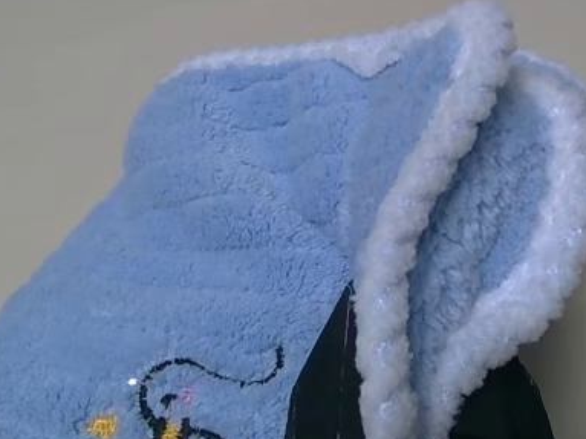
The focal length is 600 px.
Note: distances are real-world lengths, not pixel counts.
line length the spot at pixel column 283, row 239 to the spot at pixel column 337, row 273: 1.7 cm.
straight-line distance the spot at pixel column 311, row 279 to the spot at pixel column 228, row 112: 5.1 cm.
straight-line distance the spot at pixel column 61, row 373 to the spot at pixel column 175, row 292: 3.3 cm.
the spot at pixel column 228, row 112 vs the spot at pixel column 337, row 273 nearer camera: The spot at pixel column 337, row 273.
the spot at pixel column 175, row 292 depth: 15.5 cm.
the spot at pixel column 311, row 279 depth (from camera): 14.3 cm.
